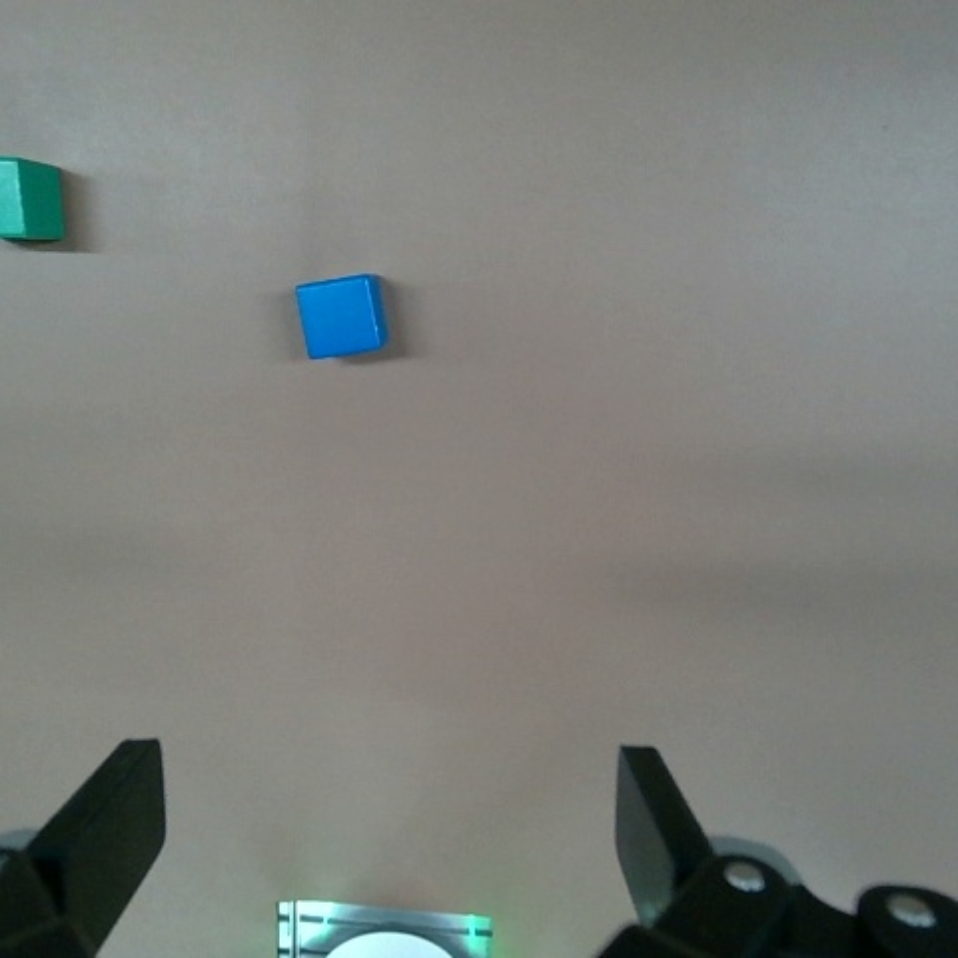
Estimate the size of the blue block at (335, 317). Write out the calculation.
True size ≈ 5.4 cm
Edges: (302, 323), (381, 310)
Size in the image = √((381 - 302)² + (323 - 310)²) = 80 px
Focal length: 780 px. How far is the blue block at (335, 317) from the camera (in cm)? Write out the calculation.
Depth = focal length · true size / size in the image = 780 · 5.4 / 80 = 52.6 cm
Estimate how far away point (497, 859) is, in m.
0.670
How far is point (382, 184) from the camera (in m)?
0.529
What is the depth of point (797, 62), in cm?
49.8
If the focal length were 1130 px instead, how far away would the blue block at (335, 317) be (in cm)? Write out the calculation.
Depth = focal length · true size / size in the image = 1130 · 5.4 / 80 = 76.3 cm
